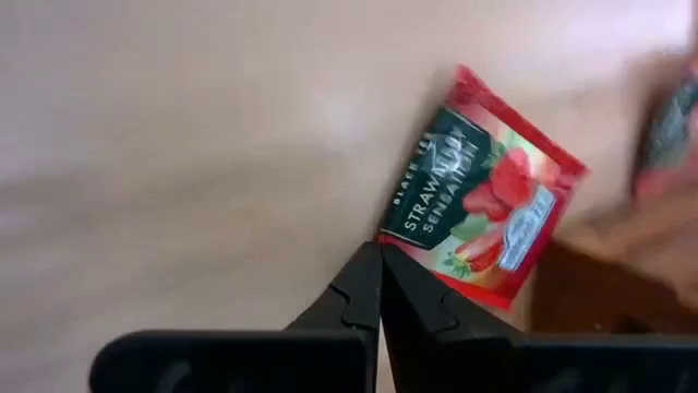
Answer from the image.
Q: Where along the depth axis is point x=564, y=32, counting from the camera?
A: approximately 0.119 m
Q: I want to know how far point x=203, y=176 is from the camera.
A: approximately 0.079 m
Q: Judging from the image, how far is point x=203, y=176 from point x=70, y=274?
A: approximately 0.033 m
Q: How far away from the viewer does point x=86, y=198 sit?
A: approximately 0.070 m
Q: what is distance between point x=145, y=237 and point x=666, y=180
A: approximately 0.228 m
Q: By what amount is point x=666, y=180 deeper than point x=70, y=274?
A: approximately 0.105 m
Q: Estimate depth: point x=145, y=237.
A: approximately 0.077 m
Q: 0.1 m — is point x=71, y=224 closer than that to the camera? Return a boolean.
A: true
